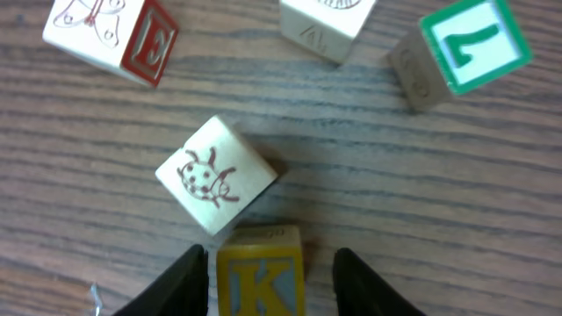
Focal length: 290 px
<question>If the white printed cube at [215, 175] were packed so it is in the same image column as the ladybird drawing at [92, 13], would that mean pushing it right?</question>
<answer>No.</answer>
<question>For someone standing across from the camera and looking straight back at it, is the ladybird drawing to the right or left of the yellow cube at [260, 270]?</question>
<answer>Right.</answer>
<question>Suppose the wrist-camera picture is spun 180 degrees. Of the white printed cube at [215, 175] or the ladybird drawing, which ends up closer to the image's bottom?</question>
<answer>The ladybird drawing.</answer>
